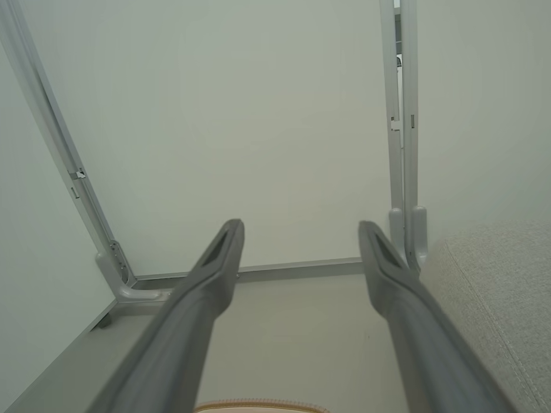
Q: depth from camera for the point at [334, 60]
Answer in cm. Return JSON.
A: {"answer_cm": 71.3}
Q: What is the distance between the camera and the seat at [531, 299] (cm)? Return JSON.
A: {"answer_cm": 29.9}
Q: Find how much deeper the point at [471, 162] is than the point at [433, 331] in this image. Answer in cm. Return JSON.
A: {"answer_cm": 67.2}
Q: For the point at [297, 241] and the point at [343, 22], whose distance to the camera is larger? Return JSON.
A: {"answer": "point at [297, 241]"}
